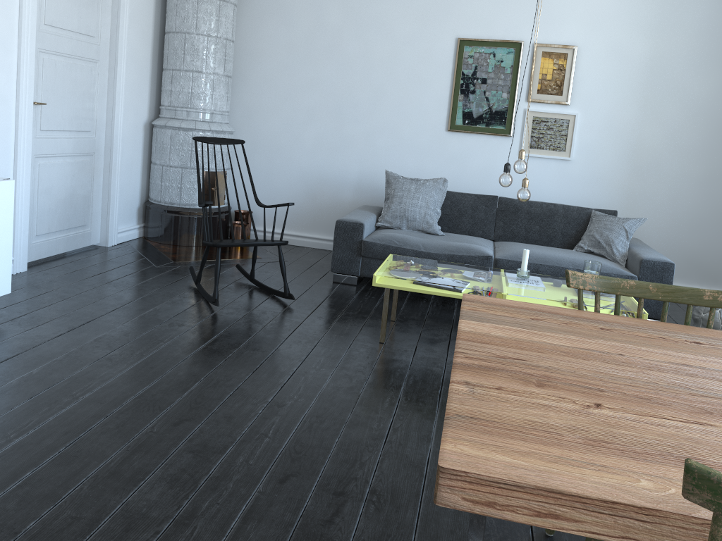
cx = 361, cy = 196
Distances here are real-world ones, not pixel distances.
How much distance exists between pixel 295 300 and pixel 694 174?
3.49 meters

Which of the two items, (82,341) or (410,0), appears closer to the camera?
(82,341)

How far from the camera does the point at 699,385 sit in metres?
1.32

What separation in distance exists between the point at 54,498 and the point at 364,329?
2044 millimetres

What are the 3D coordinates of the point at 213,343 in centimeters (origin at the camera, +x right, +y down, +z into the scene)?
(-76, 76, 321)

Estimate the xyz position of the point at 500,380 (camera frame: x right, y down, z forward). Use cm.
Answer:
(28, 37, 124)

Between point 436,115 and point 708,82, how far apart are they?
222cm

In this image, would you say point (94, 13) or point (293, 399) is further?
point (94, 13)

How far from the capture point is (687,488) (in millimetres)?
759

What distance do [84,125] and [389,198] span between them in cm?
243

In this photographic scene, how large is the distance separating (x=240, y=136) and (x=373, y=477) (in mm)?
4241

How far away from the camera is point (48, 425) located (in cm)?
225

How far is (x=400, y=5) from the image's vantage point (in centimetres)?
550

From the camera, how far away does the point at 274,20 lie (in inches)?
226

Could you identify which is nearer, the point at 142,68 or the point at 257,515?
the point at 257,515

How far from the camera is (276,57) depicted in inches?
227

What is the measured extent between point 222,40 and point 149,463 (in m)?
4.02

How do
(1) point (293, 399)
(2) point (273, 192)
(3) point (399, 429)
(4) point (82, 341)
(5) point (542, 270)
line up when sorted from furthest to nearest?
(2) point (273, 192) → (5) point (542, 270) → (4) point (82, 341) → (1) point (293, 399) → (3) point (399, 429)

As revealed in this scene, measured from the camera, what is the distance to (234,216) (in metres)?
6.00

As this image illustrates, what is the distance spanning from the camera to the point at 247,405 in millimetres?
2564

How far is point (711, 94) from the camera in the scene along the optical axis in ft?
16.7

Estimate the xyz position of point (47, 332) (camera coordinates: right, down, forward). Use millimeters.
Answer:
(-1581, 688, 3133)

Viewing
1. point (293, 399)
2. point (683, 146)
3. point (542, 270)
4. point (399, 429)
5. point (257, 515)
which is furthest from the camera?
point (683, 146)
